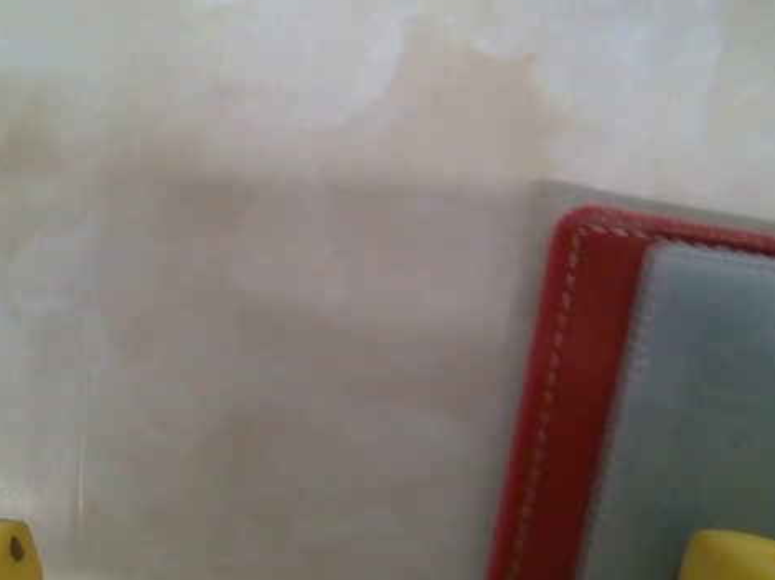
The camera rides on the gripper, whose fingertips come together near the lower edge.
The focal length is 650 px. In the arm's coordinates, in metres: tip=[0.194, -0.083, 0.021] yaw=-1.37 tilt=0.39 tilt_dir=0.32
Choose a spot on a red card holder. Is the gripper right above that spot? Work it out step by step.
Red card holder: pixel (601, 243)
Where the gripper would land: (363, 522)
Gap right in the picture ≈ 0.037 m
Gap up in the picture ≈ 0.047 m
Picture right, in the arm's axes = (cos(yaw), sin(yaw)) = (cos(-1.37), sin(-1.37)) = (0.199, -0.980)
Picture up, in the arm's axes = (-sin(yaw), cos(yaw)) = (0.980, 0.199)
Move = gap right * picture right + gap up * picture up = 0.037 * (0.199, -0.980) + 0.047 * (0.980, 0.199) = (0.053, -0.027) m
Target = tip + move = (0.194, -0.083) + (0.053, -0.027) = (0.247, -0.110) m
Distance to move = sqrt(0.053^2 + (-0.027)^2) = 0.059 m
Lined up (within 0.02 m)? 0.059 >= 0.02, so no
